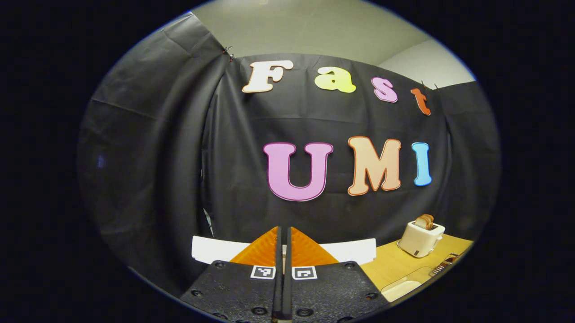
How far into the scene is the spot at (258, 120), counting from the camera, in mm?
The spot at (258, 120) is at a depth of 635mm.
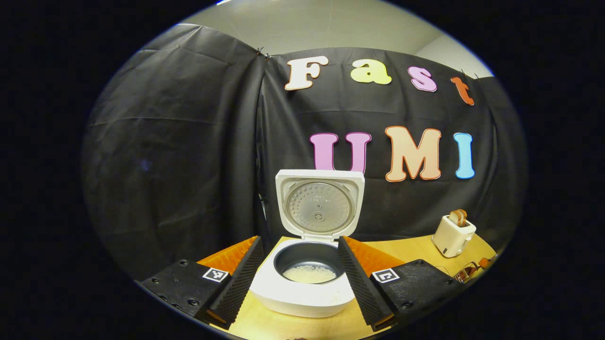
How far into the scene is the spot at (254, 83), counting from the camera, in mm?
The spot at (254, 83) is at a depth of 673mm.
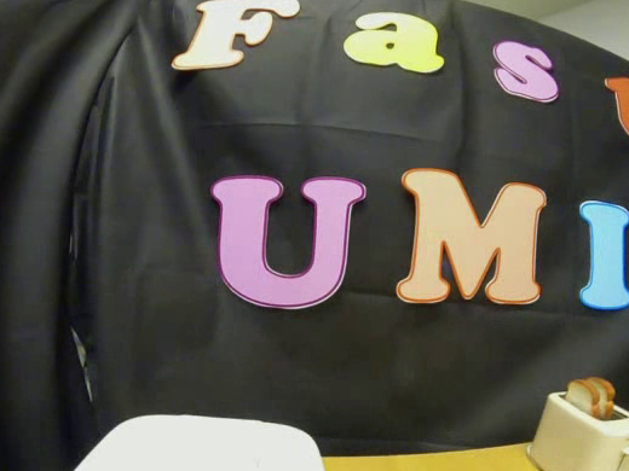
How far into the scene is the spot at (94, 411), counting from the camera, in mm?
The spot at (94, 411) is at a depth of 625mm.
